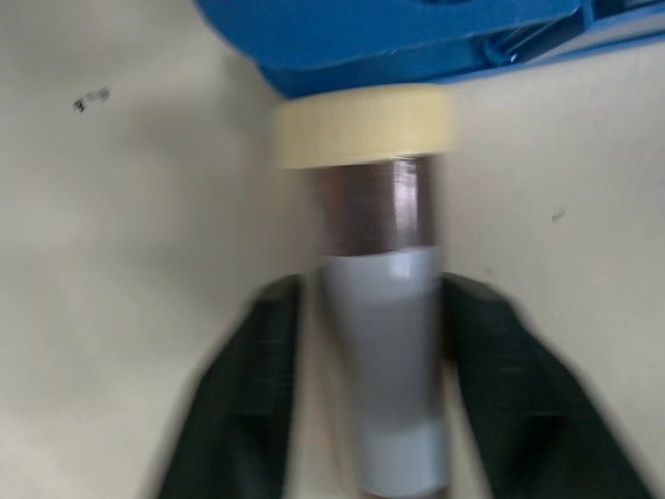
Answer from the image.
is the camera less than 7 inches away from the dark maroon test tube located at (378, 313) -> Yes
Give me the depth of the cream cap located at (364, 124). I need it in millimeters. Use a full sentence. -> The cream cap located at (364, 124) sits 75 millimeters from the camera.
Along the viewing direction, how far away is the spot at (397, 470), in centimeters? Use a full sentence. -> The camera sees the spot at (397, 470) at a depth of 9.0 centimeters.
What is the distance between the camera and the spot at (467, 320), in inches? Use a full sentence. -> Measured from the camera, the spot at (467, 320) is 3.2 inches away.
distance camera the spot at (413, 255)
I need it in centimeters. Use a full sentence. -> The spot at (413, 255) is at a depth of 8.3 centimeters.
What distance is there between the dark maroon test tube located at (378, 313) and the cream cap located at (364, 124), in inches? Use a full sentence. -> Measured point to point, the dark maroon test tube located at (378, 313) and the cream cap located at (364, 124) are 1.5 inches apart.
